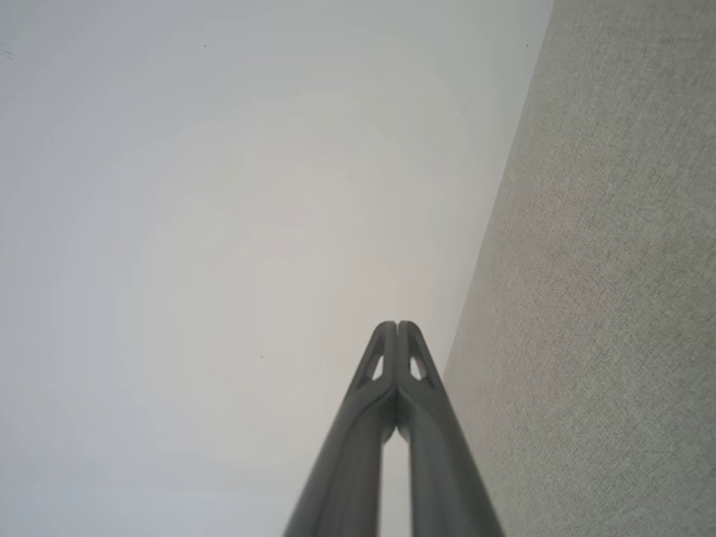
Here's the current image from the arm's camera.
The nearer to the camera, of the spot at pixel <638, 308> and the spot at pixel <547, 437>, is the spot at pixel <638, 308>.
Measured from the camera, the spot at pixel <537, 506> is 0.21m away.
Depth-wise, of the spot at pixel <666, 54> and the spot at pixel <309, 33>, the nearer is the spot at pixel <666, 54>.
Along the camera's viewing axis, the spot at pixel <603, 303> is 0.17m out.
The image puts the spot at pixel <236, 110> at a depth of 0.51m.
